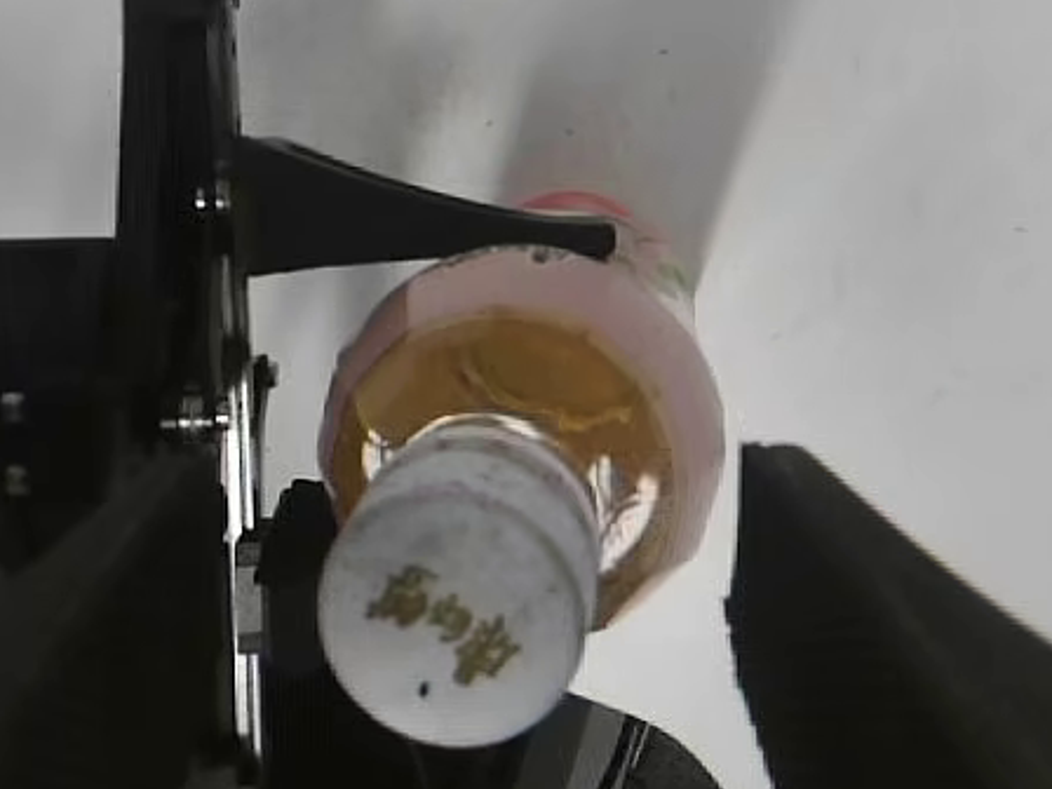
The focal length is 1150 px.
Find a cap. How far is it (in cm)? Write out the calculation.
Position in the image: (456, 581)
Endpoints: (397, 731), (538, 429)
Apparent size = √((538 − 397)² + (731 − 429)²) = 333 px
True size ≈ 3.6 cm
Depth = focal length × true size ÷ apparent size = 1150 × 3.6 ÷ 333 = 12.4 cm
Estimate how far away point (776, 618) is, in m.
0.106
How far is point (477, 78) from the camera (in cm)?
33.1
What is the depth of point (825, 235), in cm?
32.4
